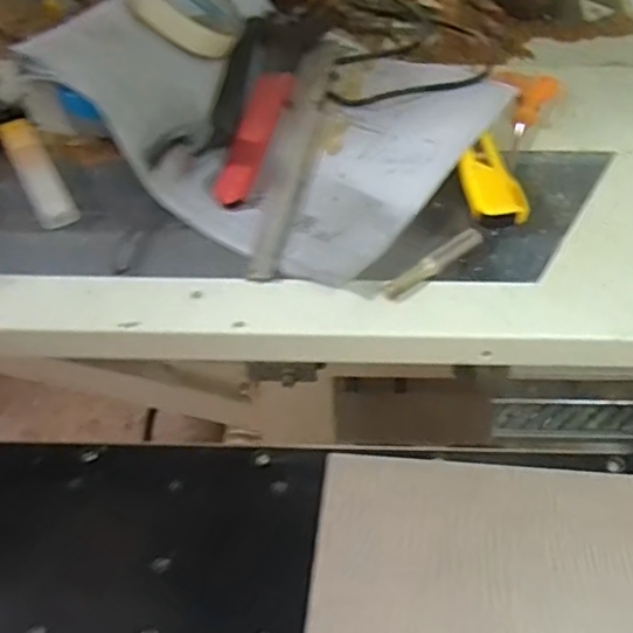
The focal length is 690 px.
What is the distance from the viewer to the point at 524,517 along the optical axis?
0.441m

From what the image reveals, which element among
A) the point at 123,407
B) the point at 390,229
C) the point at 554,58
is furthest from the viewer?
the point at 123,407

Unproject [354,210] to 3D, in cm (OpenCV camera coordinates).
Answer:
(2.5, -6.7, 44.0)

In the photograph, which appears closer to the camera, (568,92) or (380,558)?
(380,558)

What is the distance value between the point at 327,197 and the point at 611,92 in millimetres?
243

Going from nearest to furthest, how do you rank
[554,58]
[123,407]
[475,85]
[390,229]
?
[390,229]
[475,85]
[554,58]
[123,407]

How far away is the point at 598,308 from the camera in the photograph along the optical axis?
0.391m

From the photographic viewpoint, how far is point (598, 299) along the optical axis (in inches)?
15.60

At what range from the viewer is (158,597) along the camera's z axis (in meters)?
0.445

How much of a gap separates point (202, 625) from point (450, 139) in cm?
35.1

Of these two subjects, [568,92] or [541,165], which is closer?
[541,165]

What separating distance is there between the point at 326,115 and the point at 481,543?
0.313m

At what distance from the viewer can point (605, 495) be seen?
0.442 meters

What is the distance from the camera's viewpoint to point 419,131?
1.559 ft

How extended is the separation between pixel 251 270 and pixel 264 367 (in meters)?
0.415

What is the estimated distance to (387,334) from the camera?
0.391 m

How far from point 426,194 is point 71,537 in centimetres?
32.7

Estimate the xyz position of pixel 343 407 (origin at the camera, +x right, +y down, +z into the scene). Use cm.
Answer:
(4.9, 15.3, 116.6)

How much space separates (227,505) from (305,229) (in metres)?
0.195

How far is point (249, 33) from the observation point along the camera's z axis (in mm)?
540

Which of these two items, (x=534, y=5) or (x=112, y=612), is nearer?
(x=112, y=612)

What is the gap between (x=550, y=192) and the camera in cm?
44.9

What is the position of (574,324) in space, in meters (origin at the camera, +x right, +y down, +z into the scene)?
(0.147, 0.004, 0.383)
